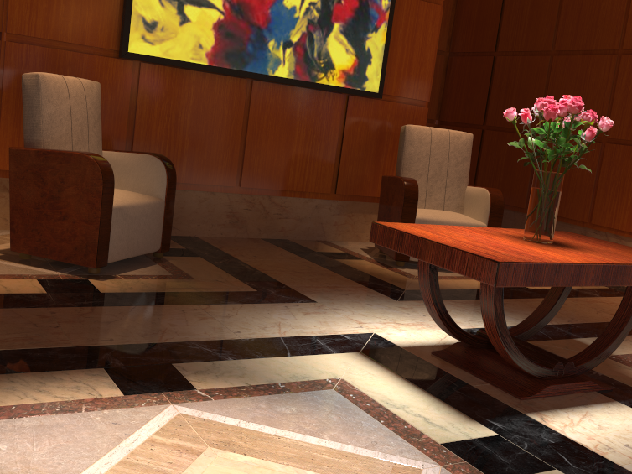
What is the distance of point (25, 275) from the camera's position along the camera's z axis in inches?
140

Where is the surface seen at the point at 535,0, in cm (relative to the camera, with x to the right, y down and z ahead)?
(225, -243, 756)

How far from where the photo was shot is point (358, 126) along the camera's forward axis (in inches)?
222

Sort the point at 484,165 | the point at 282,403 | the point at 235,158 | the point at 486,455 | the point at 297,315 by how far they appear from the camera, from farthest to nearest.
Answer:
the point at 484,165
the point at 235,158
the point at 297,315
the point at 282,403
the point at 486,455

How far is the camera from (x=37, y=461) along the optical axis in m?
1.83

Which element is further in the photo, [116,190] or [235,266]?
[235,266]

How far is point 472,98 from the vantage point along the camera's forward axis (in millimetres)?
8315

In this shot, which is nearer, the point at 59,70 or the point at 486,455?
the point at 486,455

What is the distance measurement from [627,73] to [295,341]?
16.2 ft

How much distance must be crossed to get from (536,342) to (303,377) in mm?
1411

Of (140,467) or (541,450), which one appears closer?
(140,467)

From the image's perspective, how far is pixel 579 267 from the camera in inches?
101

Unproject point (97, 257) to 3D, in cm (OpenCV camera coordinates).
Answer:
(-107, 10, 368)

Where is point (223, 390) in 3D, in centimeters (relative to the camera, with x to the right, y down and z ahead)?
(-30, 50, 244)

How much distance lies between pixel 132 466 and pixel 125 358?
79 cm

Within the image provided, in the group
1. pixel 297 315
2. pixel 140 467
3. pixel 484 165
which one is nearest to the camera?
pixel 140 467

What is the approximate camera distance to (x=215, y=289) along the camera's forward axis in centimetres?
376

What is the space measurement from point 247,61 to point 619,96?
3.60 metres

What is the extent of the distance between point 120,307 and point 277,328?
68 centimetres

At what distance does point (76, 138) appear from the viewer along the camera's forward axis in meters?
4.03

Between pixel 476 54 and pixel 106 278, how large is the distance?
5860mm

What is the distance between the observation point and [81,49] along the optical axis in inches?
179

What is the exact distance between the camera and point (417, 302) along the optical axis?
4.06 meters
